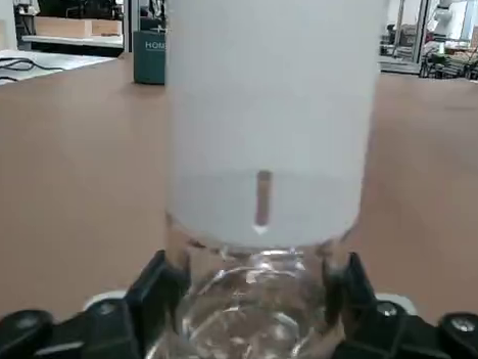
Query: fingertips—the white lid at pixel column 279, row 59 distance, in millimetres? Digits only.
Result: 89
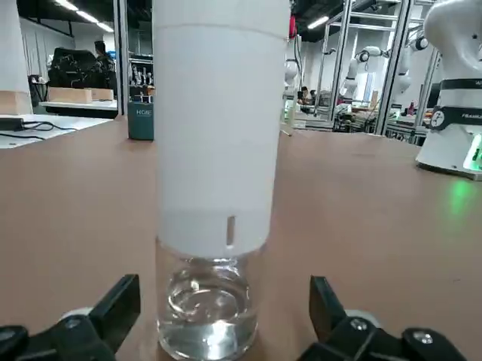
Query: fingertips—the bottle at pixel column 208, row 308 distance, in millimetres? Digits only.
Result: 17
